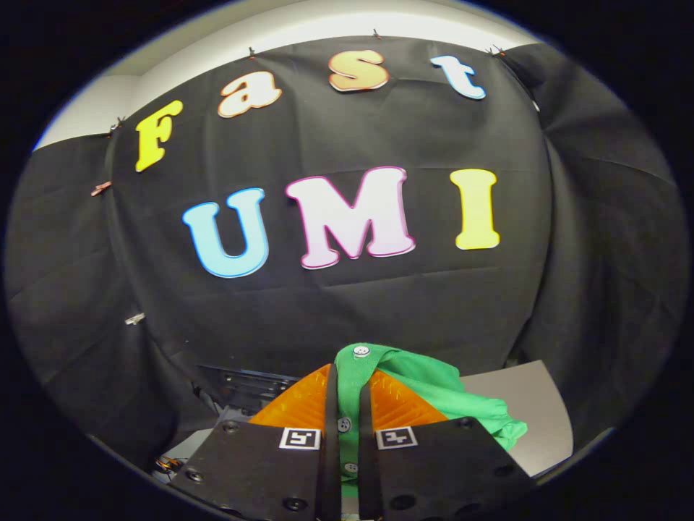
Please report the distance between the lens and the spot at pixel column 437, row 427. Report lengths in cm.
It's roughly 5.9 cm from the lens.
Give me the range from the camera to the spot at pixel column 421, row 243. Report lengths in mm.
Looks like 716 mm.
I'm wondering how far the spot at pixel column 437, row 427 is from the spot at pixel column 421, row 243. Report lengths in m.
Estimated: 0.700 m.
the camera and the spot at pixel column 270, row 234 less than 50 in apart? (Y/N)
Y
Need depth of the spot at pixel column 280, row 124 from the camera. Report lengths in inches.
Maybe 24.3 in.
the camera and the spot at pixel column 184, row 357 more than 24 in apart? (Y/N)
Y
